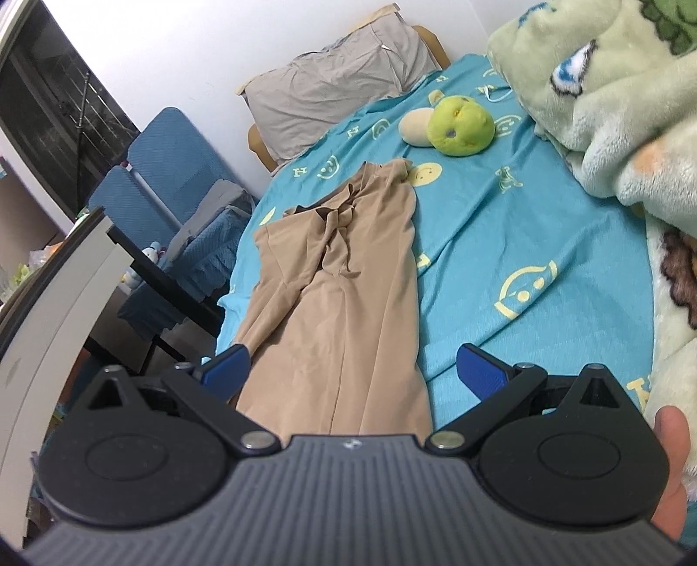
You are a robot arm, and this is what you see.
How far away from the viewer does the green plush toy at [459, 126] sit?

Roughly 481 mm.

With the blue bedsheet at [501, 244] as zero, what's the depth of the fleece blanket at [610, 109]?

My estimate is -155 mm.

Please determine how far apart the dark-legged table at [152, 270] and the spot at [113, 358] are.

Around 790 mm, point to point.

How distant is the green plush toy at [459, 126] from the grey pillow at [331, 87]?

Roughly 663 mm in a straight line.

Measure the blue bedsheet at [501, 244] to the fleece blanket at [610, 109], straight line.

About 192 mm, straight-line.

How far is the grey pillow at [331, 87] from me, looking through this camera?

The grey pillow at [331, 87] sits about 966 mm away.

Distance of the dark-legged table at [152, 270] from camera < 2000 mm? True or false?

True.

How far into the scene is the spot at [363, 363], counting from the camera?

Depth: 298 mm.

